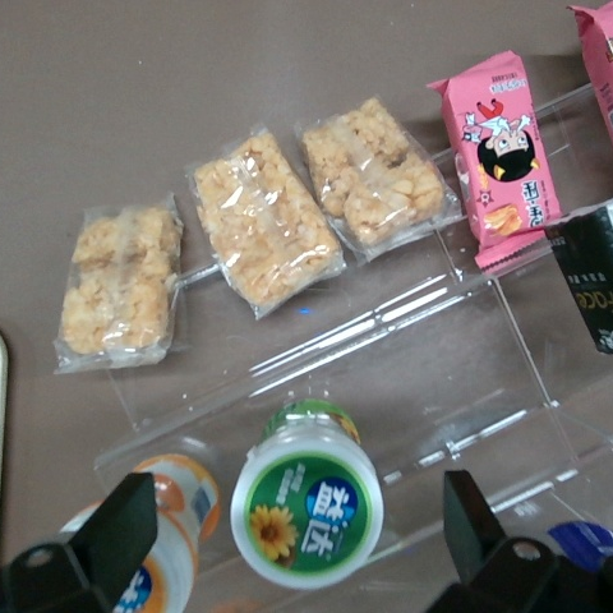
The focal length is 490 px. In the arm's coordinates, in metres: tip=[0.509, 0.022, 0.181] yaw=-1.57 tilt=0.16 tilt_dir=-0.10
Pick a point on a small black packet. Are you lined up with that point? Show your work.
Small black packet: pixel (612, 252)
Going straight down, the gripper lands at: (307, 459)
Offset right in the picture ≈ 0.130 m
Offset up in the picture ≈ 0.076 m
Picture right, in the arm's axes = (cos(yaw), sin(yaw)) = (cos(-1.57), sin(-1.57)) = (0.001, -1.000)
Picture up, in the arm's axes = (-sin(yaw), cos(yaw)) = (1.000, 0.001)
Move = offset right × picture right + offset up × picture up = 0.130 × (0.001, -1.000) + 0.076 × (1.000, 0.001) = (0.076, -0.130) m
Target = tip + move = (0.509, 0.022) + (0.076, -0.130) = (0.585, -0.108) m
Distance to move = √(0.076² + (-0.130)²) = 0.151 m
Lined up (within 0.02 m)? 0.151 ≥ 0.02, so no
